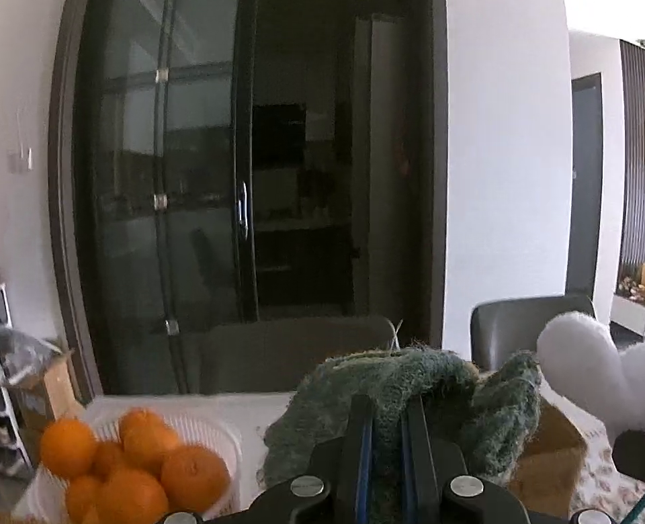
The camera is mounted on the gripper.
1. Give the depth of the cardboard box @ (547, 457) relative to the camera.
25.6 cm.
2. Determine the additional camera distance of the point at (433, 253) over the point at (328, 410).
The point at (433, 253) is 142.1 cm farther back.
3. Next, the distance between the point at (246, 44) and the cardboard box @ (547, 457).
That's roughly 163.7 cm.
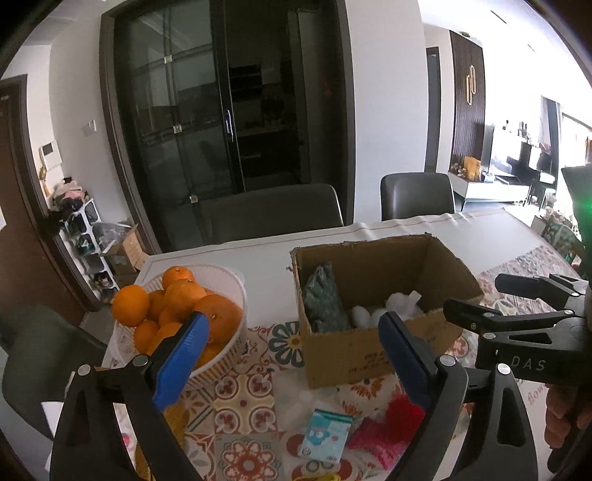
4. Give the depth of the box @ (348, 357) relative to the camera.
22.8 cm.
5. Next, the distance between the box @ (348, 357) and the small blue packet @ (326, 435).
That's roughly 11.1 cm.
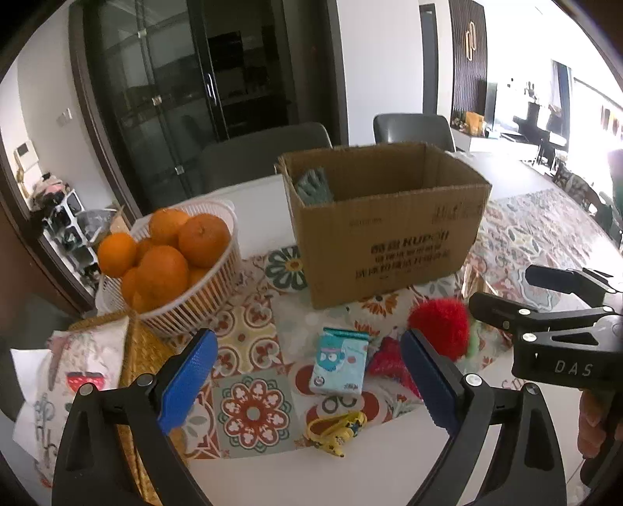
6. Give the depth of the point at (502, 290) relative to the camera.
28.0 cm.
7. Next, the distance between the point at (232, 317) and the tissue pack @ (340, 362).
That's roughly 16.2 cm.
